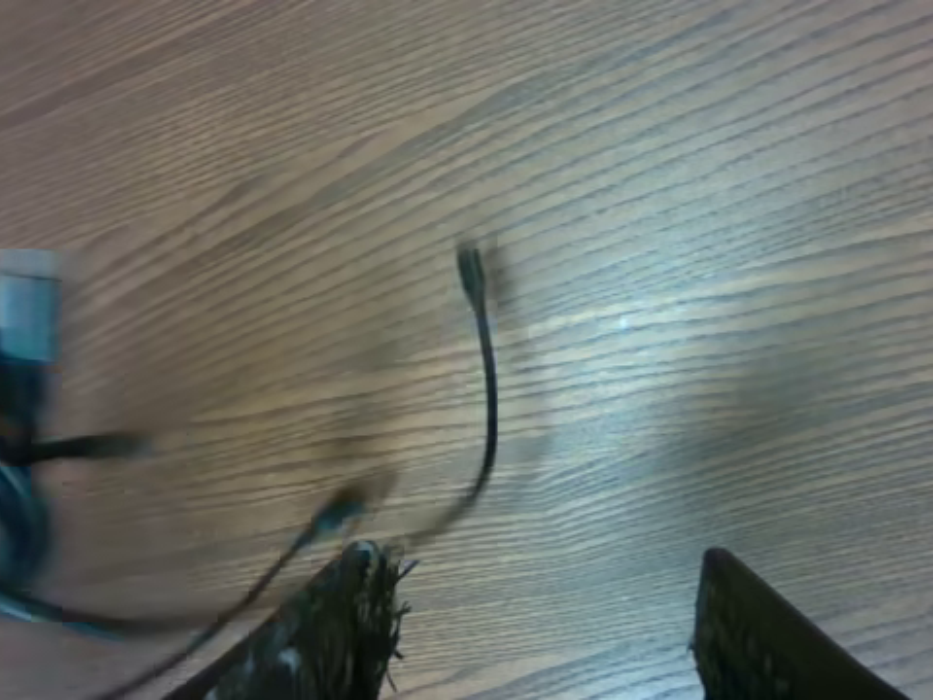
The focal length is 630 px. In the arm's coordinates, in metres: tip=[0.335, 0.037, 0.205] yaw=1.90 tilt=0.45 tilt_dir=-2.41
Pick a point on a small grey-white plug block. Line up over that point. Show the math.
Small grey-white plug block: at (24, 308)
Spot straight below the gripper: (638, 412)
Gap right in the image ≈ -0.375 m
Gap up in the image ≈ 0.052 m
Image right, in the arm's axes = (cos(yaw), sin(yaw)) = (cos(1.90), sin(1.90)) = (-0.323, 0.946)
Image up, in the arm's axes = (-sin(yaw), cos(yaw)) = (-0.946, -0.323)
Move = gap right * image right + gap up * image up = -0.375 * (-0.323, 0.946) + 0.052 * (-0.946, -0.323) = (0.072, -0.372) m
Goal = tip + move = (0.335, 0.037) + (0.072, -0.372) = (0.407, -0.335) m
Length of the move = sqrt(0.072^2 + (-0.372)^2) = 0.379 m
Lined up to begin with (within 0.02 m)? 0.379 >= 0.02, so no
